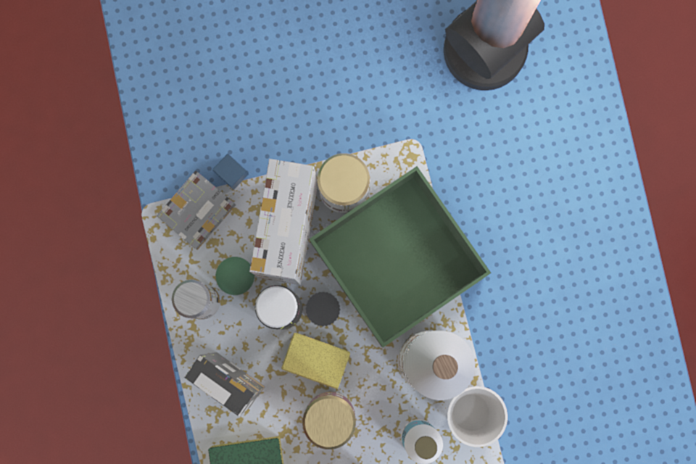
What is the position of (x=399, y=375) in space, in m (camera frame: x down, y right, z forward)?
(0.212, 0.076, 1.691)

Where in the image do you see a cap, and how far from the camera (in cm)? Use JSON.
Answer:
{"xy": [322, 309], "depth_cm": 167.8}

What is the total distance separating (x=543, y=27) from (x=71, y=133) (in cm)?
140.2

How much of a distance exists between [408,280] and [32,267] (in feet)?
4.076

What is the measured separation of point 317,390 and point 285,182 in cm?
34.6

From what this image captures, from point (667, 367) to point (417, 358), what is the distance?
463 mm

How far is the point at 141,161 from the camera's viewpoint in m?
1.719

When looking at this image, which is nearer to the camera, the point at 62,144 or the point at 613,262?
the point at 613,262

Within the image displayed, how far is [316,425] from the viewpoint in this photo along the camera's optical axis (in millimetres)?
1575

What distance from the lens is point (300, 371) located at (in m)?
1.658

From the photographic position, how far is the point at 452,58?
169.8 centimetres

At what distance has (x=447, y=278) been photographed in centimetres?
170.0

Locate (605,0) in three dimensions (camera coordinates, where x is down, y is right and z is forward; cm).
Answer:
(-54.5, 60.4, 269.4)

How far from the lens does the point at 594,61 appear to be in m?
1.734

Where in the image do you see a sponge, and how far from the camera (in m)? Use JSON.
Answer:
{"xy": [315, 360], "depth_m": 1.659}

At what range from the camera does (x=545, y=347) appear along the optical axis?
66.76 inches

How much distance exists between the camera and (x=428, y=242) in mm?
1705

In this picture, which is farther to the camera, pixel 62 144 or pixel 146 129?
pixel 62 144

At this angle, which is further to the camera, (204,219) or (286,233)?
(204,219)
